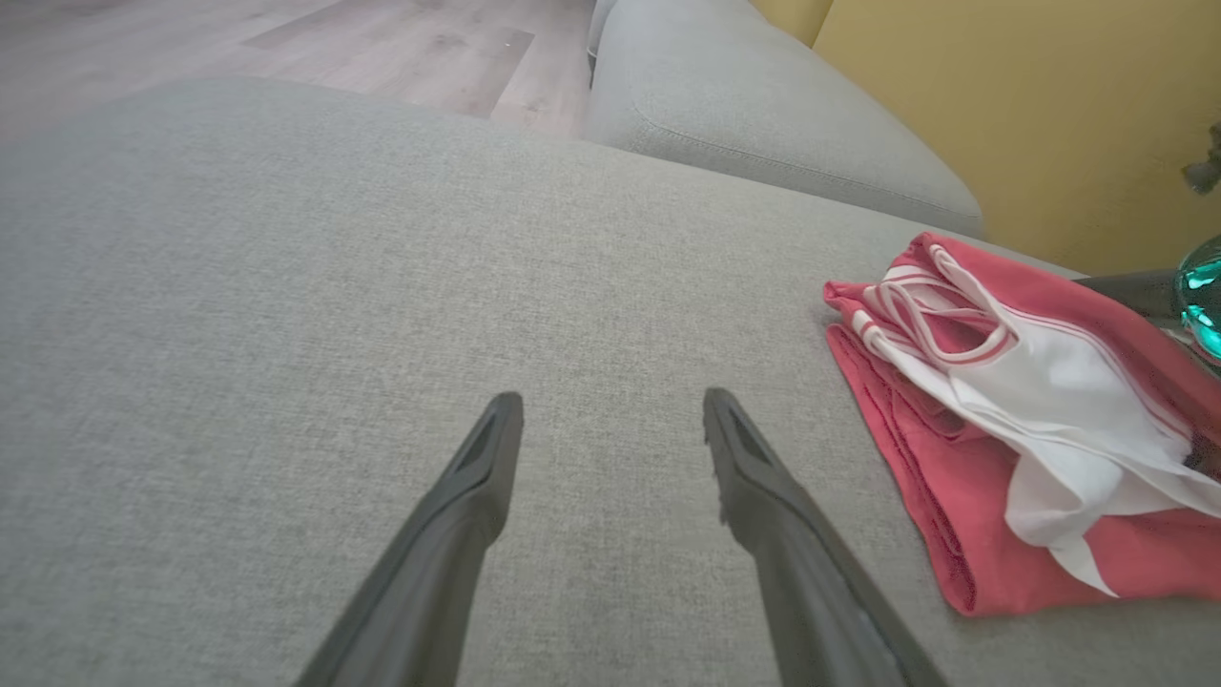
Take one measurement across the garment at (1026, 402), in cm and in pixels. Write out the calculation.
Actual span ≈ 13.8 cm
Endpoints: (1016, 263), (1043, 606)
Apparent span = √((1043 - 1016)² + (606 - 263)²) = 344 px
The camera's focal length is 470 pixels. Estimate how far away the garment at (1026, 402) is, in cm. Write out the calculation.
Distance = focal length × actual span / apparent span = 470 × 13.8 / 344 = 18.9 cm
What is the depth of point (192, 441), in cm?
13.7
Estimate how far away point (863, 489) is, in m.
0.18
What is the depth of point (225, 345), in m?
0.16
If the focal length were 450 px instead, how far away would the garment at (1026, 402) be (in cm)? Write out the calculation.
Distance = focal length × actual span / apparent span = 450 × 13.8 / 344 = 18.1 cm
